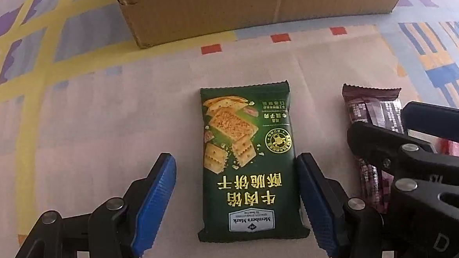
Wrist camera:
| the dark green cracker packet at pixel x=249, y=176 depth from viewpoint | 11.0 centimeters |
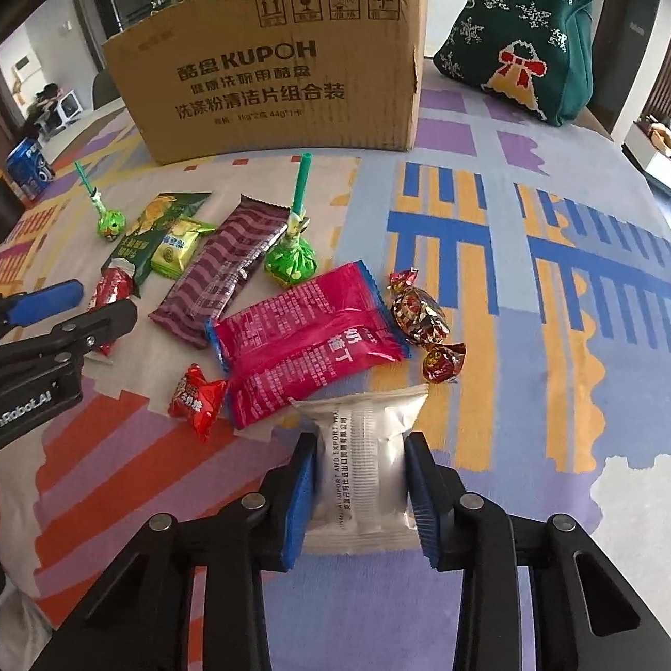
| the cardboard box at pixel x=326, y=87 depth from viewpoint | 15.0 centimeters |
